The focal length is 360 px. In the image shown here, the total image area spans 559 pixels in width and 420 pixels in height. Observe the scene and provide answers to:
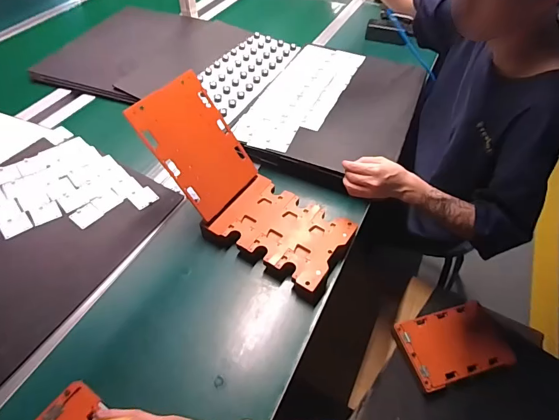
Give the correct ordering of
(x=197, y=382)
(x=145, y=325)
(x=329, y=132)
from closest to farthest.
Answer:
(x=197, y=382), (x=145, y=325), (x=329, y=132)

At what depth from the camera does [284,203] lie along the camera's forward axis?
2.345ft

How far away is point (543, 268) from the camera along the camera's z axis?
1.39 metres

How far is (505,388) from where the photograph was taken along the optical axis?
2.705 feet

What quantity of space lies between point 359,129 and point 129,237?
1.777 feet

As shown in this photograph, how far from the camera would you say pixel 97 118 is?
0.90 m

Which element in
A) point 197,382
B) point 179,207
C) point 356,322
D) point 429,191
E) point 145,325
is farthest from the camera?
point 356,322

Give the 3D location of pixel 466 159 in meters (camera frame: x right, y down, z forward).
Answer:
(0.377, -0.103, 0.735)

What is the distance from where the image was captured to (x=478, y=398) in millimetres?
824

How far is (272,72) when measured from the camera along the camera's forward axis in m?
1.05

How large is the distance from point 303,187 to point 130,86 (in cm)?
53.0

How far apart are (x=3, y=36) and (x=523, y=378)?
1757mm

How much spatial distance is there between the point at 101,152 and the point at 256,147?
346 millimetres

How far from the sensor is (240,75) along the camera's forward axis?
1035 mm

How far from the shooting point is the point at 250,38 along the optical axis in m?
1.16

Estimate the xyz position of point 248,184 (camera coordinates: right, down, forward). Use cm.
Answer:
(-6.3, -5.2, 73.8)

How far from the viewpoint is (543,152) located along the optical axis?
589mm

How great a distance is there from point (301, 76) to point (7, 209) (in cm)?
72.0

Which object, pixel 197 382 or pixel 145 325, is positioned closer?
pixel 197 382

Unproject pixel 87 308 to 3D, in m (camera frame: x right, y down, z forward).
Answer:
(-0.315, 0.162, 0.597)

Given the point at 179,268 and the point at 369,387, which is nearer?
the point at 179,268

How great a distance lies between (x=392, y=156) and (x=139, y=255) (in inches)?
21.50

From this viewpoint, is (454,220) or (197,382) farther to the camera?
(454,220)
